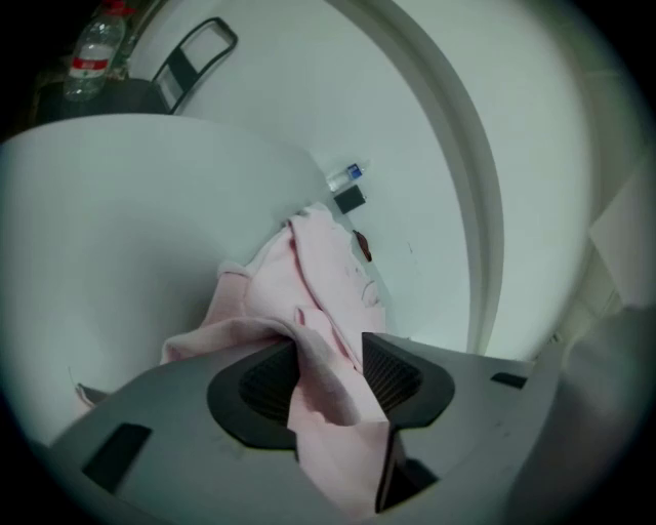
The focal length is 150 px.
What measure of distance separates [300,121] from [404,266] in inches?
36.87

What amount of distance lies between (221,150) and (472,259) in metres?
1.218

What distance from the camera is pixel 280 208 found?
0.789 feet

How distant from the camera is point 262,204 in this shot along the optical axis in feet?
0.667

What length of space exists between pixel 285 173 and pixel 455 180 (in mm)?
794

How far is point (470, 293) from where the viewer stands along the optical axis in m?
0.899

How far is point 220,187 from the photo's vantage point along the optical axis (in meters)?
0.143

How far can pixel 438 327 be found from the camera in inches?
43.93

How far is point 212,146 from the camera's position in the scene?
14.3cm

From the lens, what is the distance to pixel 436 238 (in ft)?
2.482

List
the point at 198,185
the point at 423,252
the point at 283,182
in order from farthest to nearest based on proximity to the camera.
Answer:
the point at 423,252, the point at 283,182, the point at 198,185

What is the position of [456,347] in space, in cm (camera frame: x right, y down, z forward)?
(135.1, 92.9, 125.4)

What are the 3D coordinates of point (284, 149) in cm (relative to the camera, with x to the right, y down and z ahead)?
(-12.9, -31.1, 36.7)

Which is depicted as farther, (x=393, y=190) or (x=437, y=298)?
(x=437, y=298)

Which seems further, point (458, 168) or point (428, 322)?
point (428, 322)

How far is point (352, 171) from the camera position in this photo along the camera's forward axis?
0.612m

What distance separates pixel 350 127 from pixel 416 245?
0.684m
